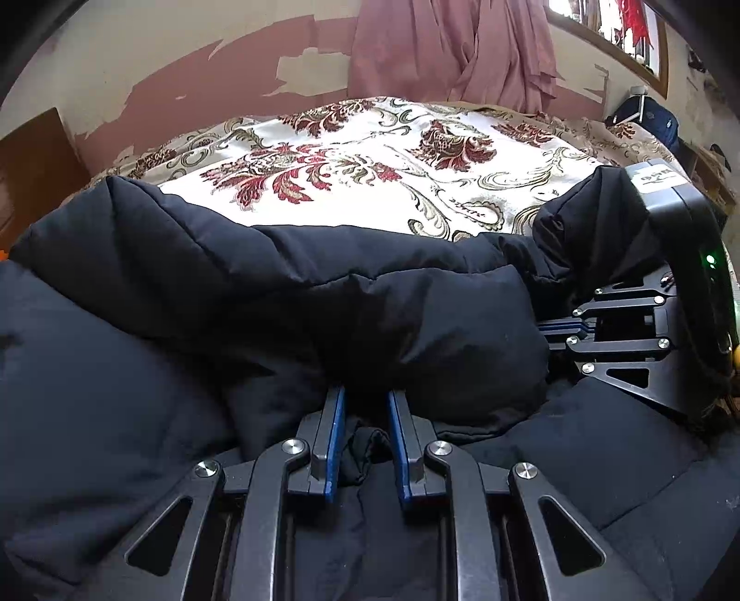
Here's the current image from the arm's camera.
Input: Give me the depth of pixel (437, 289).
1: 2.7 in
2: 4.8 in
Output: 2
Input: Give me the depth of pixel (511, 346).
1: 2.9 in
2: 11.3 in
3: 4.6 in
4: 7.2 in
Output: 3
Input: Give me the depth of pixel (592, 368).
1: 1.4 in
2: 2.4 in
3: 4.3 in
Output: 3
Input: Give me the depth of pixel (304, 335).
1: 2.2 in
2: 4.4 in
Output: 2
Input: Give me the depth of pixel (299, 317).
1: 7.9 in
2: 14.7 in
3: 2.3 in
4: 4.3 in
Output: 4
